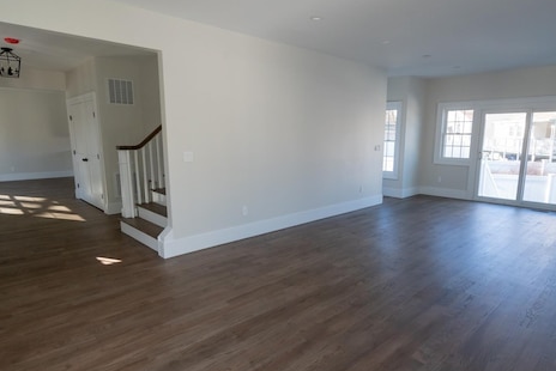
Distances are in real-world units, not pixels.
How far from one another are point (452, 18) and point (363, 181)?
11.3 feet

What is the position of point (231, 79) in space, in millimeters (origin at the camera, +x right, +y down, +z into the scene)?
(-582, -1367, 4452)

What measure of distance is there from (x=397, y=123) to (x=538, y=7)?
4.41 m

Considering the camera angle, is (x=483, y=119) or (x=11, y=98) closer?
(x=483, y=119)

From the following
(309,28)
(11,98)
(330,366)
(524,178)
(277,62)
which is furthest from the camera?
(11,98)

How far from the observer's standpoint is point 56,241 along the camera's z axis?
15.8 feet

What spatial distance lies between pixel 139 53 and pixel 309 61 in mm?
2627

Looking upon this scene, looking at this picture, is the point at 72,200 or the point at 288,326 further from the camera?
the point at 72,200

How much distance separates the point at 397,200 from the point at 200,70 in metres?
5.15

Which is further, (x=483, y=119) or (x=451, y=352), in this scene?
(x=483, y=119)

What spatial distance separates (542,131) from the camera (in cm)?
627

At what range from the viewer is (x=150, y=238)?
175 inches

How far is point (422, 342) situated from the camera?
236cm

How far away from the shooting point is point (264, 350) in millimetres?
2340

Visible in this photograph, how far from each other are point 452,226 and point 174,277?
4.28m

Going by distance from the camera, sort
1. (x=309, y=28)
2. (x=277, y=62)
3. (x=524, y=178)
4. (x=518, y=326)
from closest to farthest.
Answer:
(x=518, y=326) < (x=309, y=28) < (x=277, y=62) < (x=524, y=178)

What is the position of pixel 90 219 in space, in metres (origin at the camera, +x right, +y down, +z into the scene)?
(-3.17, 0.59, 5.91)

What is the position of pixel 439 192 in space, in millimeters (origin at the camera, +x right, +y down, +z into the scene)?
(3896, 163, 7890)

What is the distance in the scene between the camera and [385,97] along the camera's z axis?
6.71 metres

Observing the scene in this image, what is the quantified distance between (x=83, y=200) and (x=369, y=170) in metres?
6.04

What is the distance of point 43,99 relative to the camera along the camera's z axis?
10648 mm

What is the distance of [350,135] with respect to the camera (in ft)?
20.2

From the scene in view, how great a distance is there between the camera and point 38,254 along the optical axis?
14.2 feet
